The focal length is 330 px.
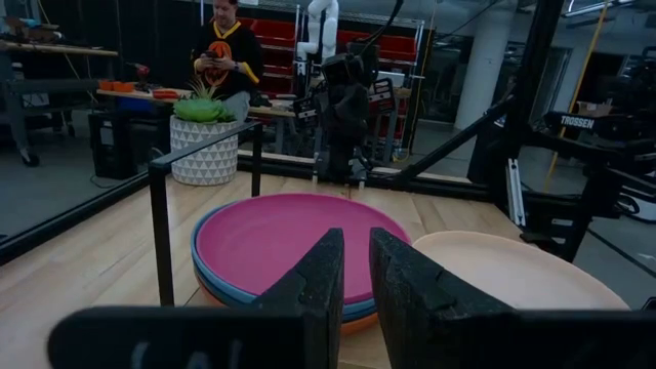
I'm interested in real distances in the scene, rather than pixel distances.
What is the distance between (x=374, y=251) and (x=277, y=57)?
372.4cm

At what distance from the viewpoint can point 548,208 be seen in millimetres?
727

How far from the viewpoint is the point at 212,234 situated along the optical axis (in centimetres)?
31.3

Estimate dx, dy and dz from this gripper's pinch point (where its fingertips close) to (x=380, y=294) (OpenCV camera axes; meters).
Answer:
(0.003, 0.010, -0.020)

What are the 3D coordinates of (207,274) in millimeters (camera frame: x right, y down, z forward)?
(-92, 65, 248)

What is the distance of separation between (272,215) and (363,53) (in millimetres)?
385

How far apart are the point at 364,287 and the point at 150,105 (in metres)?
2.768

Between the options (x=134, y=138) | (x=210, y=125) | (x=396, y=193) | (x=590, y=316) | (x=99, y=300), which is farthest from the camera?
(x=134, y=138)

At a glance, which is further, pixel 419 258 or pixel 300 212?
pixel 300 212

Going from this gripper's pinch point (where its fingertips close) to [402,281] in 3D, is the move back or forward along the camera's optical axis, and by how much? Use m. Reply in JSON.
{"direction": "back", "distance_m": 0.037}

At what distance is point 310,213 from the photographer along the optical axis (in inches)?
15.44

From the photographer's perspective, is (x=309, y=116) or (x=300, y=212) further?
(x=309, y=116)

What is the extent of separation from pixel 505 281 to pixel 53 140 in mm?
4093

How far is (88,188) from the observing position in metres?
2.306

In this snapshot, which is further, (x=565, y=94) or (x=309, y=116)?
(x=565, y=94)

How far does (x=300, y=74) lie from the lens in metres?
2.719

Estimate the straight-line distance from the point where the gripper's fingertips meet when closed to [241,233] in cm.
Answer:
25.7

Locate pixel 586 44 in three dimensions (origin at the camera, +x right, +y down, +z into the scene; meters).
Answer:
(3.055, -1.705, 3.912)

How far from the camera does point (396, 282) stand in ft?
0.251

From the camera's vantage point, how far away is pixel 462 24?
161.79 inches

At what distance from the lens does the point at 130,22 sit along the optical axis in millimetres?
3228

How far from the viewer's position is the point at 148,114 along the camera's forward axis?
248.5 cm

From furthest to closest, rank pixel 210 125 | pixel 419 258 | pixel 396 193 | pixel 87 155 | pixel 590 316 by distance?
pixel 87 155 > pixel 396 193 > pixel 210 125 > pixel 419 258 > pixel 590 316

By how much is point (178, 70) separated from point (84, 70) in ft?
2.610

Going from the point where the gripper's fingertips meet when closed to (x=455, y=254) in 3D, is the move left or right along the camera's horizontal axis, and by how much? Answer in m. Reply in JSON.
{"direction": "right", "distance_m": 0.132}

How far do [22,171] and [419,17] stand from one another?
4364mm

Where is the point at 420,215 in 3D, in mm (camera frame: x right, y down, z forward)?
(173, 54, 636)
